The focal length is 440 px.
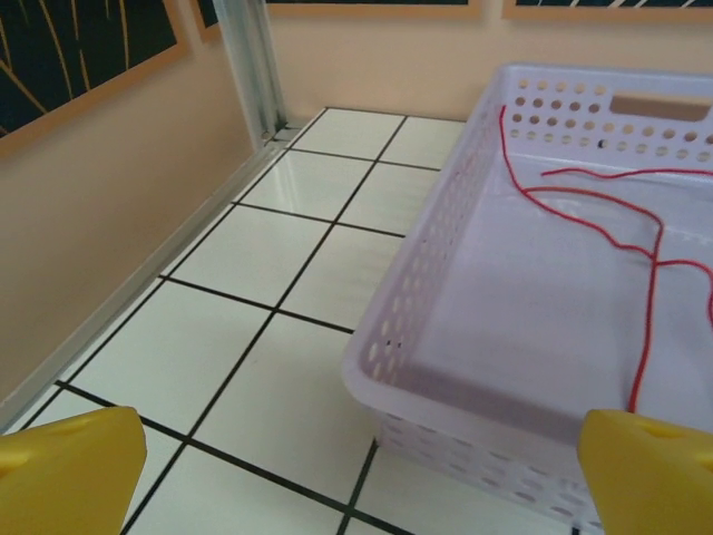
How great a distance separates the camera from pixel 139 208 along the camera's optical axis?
40.5 cm

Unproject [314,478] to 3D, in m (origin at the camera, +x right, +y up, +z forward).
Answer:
(-0.020, -0.107, 0.225)

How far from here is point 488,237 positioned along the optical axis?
0.337 metres

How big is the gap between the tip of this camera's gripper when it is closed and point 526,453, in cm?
8.7

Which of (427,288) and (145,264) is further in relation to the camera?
(145,264)

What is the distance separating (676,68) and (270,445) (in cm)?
44.2

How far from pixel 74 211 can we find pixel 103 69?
0.117 m

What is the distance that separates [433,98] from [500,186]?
0.151 meters

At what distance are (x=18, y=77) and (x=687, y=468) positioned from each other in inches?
15.69

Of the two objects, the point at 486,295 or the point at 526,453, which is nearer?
the point at 526,453

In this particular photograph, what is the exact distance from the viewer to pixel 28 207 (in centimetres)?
31.6

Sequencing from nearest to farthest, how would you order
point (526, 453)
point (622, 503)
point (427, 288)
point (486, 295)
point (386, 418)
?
point (622, 503)
point (526, 453)
point (386, 418)
point (427, 288)
point (486, 295)

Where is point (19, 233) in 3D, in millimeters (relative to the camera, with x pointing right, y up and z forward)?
(-240, 26, 313)

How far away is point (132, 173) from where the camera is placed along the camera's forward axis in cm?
39.2

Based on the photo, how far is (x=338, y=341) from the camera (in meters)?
0.284

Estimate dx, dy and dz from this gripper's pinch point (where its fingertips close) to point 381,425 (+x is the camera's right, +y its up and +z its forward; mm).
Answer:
(11, -38, 111)

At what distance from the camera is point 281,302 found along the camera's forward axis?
315 mm

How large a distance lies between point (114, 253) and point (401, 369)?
0.917 ft

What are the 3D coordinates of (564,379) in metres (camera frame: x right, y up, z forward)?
(0.119, -0.062, 0.248)

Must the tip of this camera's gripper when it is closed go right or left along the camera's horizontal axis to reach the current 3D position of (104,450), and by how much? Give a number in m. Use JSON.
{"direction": "left", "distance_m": 0.048}

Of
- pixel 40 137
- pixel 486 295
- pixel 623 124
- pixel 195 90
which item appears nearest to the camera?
pixel 486 295

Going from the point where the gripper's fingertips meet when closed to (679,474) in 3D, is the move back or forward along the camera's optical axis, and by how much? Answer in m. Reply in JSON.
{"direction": "back", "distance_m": 0.026}

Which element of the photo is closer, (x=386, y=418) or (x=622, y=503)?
(x=622, y=503)

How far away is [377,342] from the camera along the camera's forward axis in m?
0.199

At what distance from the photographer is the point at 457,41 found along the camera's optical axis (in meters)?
0.427

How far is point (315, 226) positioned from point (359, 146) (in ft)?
0.435

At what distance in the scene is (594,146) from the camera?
0.380 m
